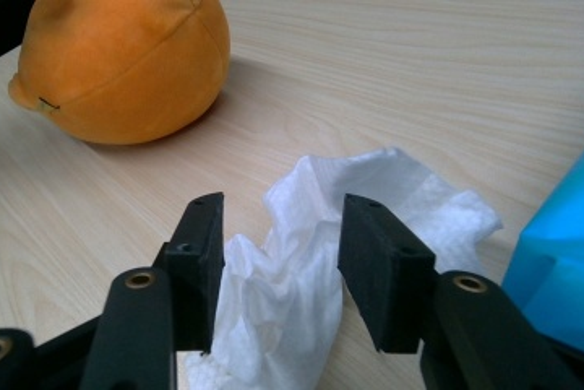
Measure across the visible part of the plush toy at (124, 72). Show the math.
Physical span ≈ 12.7 cm
Edges: (18, 72), (226, 72)
Span in the image = 226 - 18 = 208 px
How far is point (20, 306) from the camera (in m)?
0.189
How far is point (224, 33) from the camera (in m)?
0.219
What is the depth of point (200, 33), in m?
0.200
